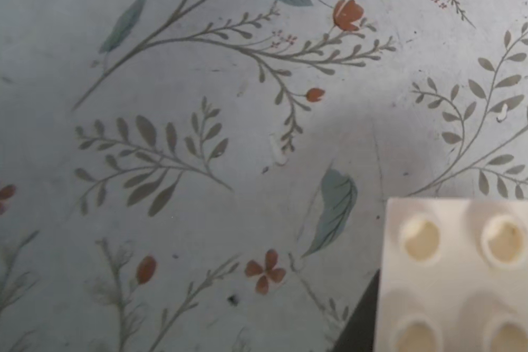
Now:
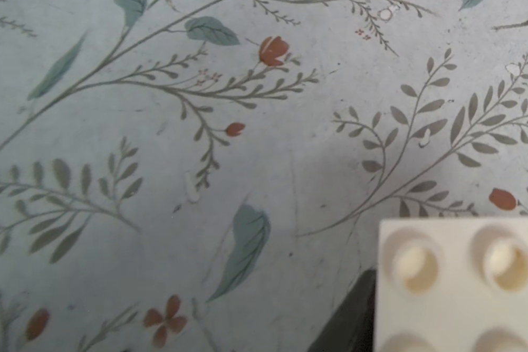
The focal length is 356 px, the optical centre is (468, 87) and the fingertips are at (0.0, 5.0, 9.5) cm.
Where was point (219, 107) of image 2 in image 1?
[298, 71]
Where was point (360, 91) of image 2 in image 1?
[438, 62]
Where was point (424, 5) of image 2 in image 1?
out of view
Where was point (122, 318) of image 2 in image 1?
[225, 268]
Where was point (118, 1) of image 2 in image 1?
out of view
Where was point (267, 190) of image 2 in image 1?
[351, 156]
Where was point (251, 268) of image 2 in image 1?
[342, 228]
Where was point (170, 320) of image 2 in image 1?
[269, 271]
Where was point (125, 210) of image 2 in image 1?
[214, 169]
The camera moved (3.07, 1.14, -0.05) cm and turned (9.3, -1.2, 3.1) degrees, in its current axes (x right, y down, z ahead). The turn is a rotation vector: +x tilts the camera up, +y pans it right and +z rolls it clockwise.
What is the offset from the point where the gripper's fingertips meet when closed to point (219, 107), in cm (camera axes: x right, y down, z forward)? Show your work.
Match in image 1: (298, 71)
Lens distortion: small
Corrected for the turn = (298, 71) rotated by (-9.3, 1.2, -3.1) degrees = (307, 138)
Shift in x = 307 − 219 = 88 px
Pixels from centre = 307 − 468 = -161 px
Depth = (focal length × move right − pixels from centre × move ahead) ÷ shift = (356 × 3.07 − (-161) × (-0.05)) ÷ 88 = (1092.92 − 8.05) ÷ 88 = 1084.87 ÷ 88 = 12.3 cm
Right of the camera = (x − centre x) × depth ÷ focal length = (219 − 468) × 12.3 ÷ 356 = -8.6 cm
Down from the camera = (y − centre y) × depth ÷ focal length = (107 − 87) × 12.3 ÷ 356 = 0.7 cm
Offset = (right, down, depth) − fingertips = (-8.6, 0.7, 12.3) − (0.0, 5.0, 9.5) = (-8.6, -4.3, 2.8) cm
Between the fingers? no
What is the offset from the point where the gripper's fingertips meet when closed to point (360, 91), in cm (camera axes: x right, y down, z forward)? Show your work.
Match in image 1: (438, 62)
Lens distortion: small
Corrected for the turn = (438, 62) rotated by (-9.3, 1.2, -3.1) degrees = (446, 121)
Shift in x = 446 − 360 = 86 px
Pixels from centre = 446 − 468 = -22 px
Depth = (focal length × move right − pixels from centre × move ahead) ÷ shift = (356 × 3.07 − (-22) × (-0.05)) ÷ 86 = (1092.92 − 1.1) ÷ 86 = 1091.82 ÷ 86 = 12.7 cm
Right of the camera = (x − centre x) × depth ÷ focal length = (360 − 468) × 12.7 ÷ 356 = -3.9 cm
Down from the camera = (y − centre y) × depth ÷ focal length = (91 − 87) × 12.7 ÷ 356 = 0.1 cm
Offset = (right, down, depth) − fingertips = (-3.9, 0.1, 12.7) − (0.0, 5.0, 9.5) = (-3.9, -4.9, 3.2) cm
Between the fingers? no
